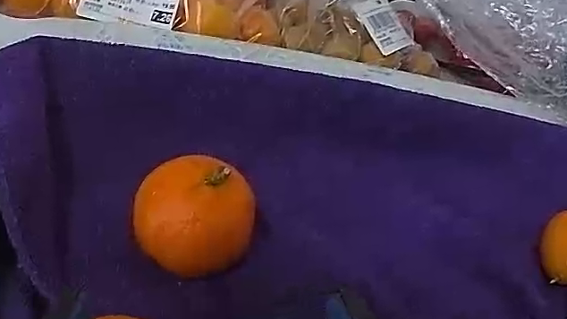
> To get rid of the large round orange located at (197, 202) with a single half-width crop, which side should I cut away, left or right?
left
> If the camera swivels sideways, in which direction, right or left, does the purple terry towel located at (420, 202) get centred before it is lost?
right
